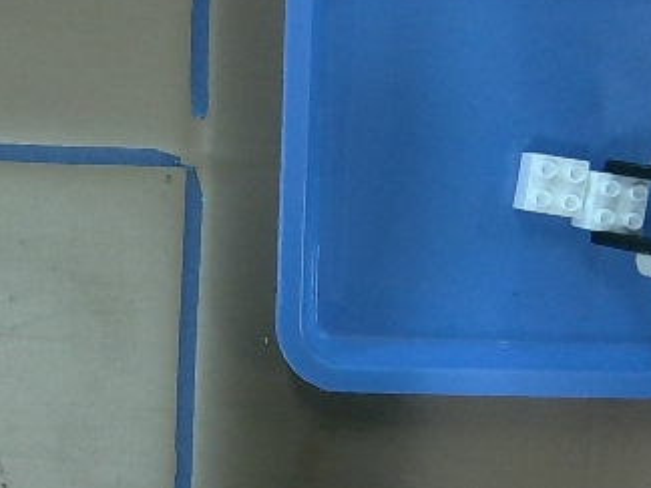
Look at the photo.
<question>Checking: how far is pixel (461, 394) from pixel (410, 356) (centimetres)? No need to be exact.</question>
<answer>3 centimetres</answer>
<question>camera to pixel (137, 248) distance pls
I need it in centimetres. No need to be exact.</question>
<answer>53 centimetres</answer>
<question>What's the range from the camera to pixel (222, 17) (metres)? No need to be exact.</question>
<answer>0.52 metres</answer>
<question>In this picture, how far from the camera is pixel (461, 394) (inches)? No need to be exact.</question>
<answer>21 inches</answer>
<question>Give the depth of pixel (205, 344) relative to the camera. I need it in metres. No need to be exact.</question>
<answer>0.54 metres</answer>
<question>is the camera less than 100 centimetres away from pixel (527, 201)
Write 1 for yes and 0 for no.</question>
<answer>1</answer>
